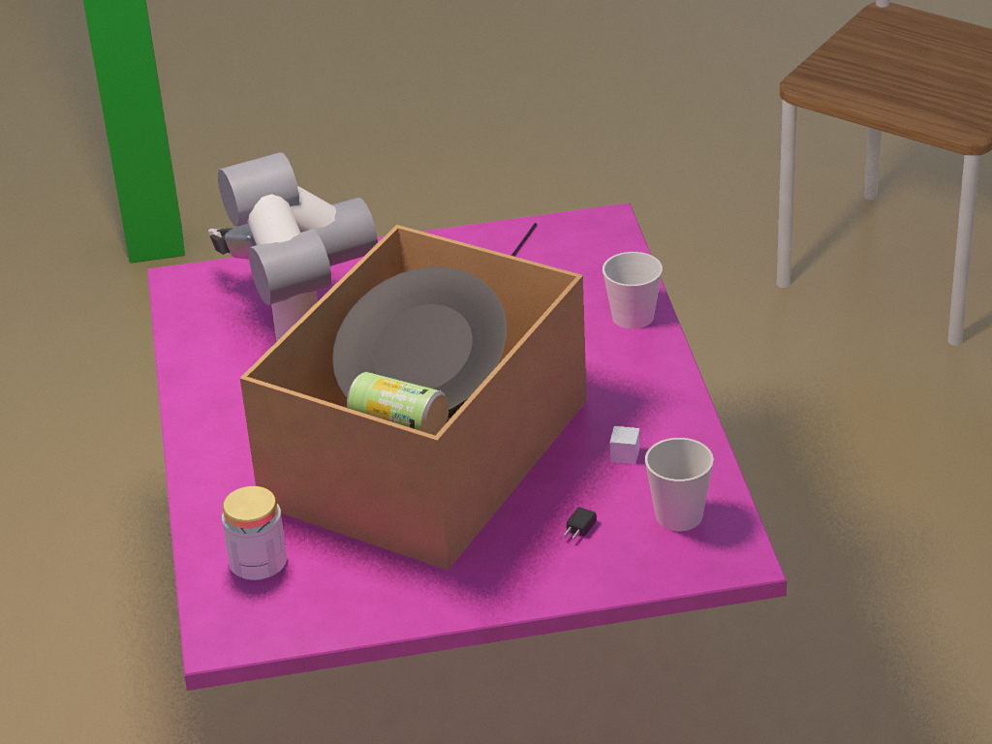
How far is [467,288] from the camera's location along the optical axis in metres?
3.09

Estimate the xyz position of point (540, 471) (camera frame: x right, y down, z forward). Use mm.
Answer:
(61, 137, 3116)

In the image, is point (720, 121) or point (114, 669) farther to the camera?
point (720, 121)

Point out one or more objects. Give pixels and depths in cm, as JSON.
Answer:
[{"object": "cube", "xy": [625, 445], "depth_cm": 310.1}, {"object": "charger", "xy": [580, 522], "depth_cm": 299.8}]

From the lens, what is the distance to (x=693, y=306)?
452.9 cm

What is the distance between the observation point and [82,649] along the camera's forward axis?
3822mm

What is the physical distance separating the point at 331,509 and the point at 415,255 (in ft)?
1.40

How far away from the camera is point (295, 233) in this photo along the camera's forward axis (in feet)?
10.49

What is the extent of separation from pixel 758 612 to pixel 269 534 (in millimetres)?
1173

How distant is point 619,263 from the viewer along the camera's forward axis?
3378 mm

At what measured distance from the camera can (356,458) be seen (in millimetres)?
2929

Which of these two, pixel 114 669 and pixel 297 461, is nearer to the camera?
pixel 297 461

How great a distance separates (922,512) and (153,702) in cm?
138.3

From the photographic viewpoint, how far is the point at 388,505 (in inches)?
116.07

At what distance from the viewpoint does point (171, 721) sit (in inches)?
144.79

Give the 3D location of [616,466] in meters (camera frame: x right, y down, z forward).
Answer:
(0.167, 0.131, 3.116)

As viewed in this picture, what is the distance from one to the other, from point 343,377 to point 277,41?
101.88 inches

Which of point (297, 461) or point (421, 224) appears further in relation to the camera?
point (421, 224)
